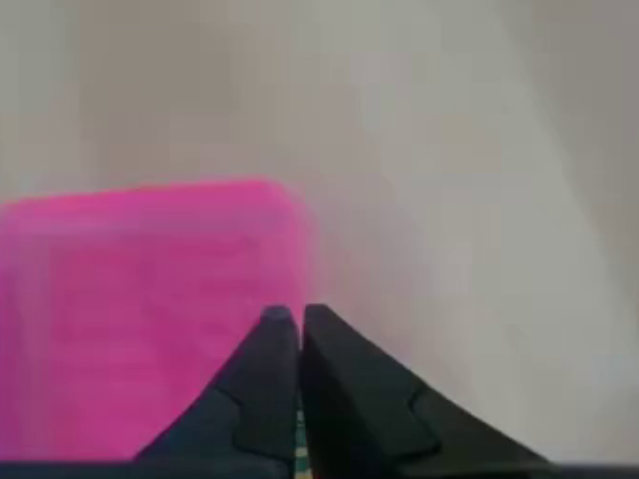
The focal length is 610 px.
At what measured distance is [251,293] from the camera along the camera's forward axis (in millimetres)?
262

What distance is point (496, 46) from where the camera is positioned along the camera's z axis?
276 mm

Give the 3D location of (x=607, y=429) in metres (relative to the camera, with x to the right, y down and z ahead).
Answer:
(0.112, 0.075, 0.257)

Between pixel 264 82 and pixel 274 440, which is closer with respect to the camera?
pixel 274 440

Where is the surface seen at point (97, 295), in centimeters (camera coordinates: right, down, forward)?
(-10.1, 2.5, 26.2)

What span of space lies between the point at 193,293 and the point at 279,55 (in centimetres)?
11.4

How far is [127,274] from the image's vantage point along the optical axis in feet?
0.86

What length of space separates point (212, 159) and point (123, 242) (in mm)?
55

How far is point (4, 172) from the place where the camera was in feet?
0.88

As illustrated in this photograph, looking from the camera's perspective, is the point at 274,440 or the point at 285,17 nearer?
the point at 274,440

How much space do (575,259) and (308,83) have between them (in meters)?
0.14

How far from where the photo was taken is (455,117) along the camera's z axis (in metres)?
0.27

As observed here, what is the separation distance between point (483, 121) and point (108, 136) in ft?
0.55

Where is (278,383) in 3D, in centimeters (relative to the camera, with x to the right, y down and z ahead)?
(-0.5, 1.8, 7.4)

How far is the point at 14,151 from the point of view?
269 millimetres

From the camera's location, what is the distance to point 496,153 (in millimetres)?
273

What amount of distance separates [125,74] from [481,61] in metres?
0.16

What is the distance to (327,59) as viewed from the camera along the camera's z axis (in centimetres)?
27.3

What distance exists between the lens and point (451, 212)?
0.27 meters

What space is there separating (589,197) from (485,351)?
0.08m

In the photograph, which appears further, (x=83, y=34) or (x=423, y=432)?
(x=83, y=34)
